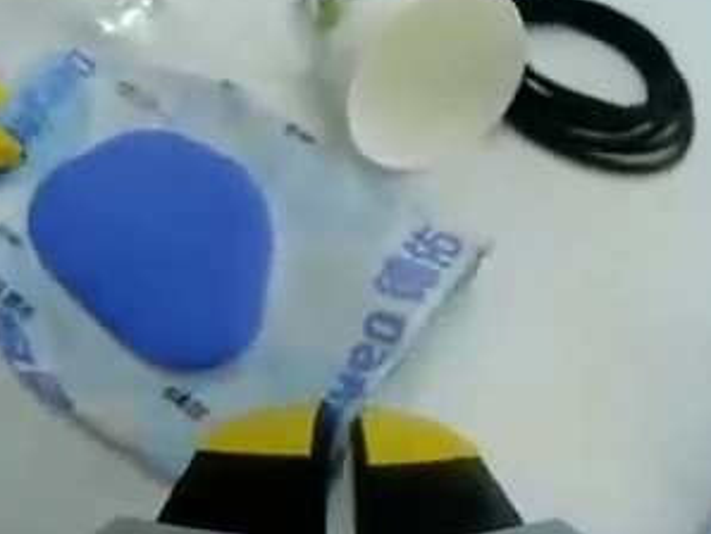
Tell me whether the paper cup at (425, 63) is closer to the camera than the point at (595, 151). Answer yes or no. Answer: Yes.
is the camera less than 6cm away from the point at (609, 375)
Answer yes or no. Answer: No.
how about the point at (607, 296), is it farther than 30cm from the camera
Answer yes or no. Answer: No.
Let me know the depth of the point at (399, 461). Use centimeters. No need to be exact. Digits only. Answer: 9
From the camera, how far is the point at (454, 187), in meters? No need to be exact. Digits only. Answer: 0.18
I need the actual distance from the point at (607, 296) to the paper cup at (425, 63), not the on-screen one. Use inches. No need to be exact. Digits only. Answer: 4
